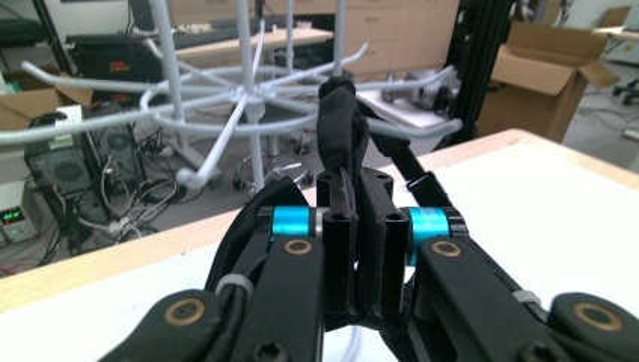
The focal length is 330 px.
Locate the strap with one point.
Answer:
[341, 113]

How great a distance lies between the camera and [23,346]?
259 millimetres

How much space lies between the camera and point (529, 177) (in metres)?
0.50

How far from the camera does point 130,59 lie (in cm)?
222.1

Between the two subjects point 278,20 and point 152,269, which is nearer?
point 152,269

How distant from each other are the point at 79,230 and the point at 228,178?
648mm

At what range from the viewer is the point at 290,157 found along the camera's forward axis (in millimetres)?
1778

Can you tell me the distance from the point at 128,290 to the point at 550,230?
0.47m

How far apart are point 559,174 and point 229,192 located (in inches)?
51.90

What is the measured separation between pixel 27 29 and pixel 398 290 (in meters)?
2.76

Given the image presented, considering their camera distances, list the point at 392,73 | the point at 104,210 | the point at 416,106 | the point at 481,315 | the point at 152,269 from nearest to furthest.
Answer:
the point at 481,315 < the point at 152,269 < the point at 104,210 < the point at 416,106 < the point at 392,73

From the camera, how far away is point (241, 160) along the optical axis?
1.74 m

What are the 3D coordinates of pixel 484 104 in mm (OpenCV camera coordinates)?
(1043, -483, 2060)

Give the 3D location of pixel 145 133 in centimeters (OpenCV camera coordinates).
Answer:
(-97.6, -26.7, 182.4)

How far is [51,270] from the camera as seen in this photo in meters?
0.34

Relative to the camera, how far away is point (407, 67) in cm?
320.5

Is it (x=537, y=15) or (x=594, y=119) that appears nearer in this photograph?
(x=594, y=119)

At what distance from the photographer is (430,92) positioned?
2.37 meters
